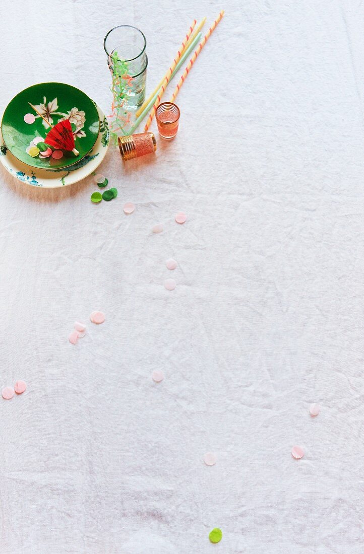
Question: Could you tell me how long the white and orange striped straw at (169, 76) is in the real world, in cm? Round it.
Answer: approx. 19 cm

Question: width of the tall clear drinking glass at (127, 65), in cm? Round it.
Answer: approx. 6 cm

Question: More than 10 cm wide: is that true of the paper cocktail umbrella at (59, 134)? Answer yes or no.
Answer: no

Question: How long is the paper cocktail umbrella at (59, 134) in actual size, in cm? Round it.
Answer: approx. 10 cm

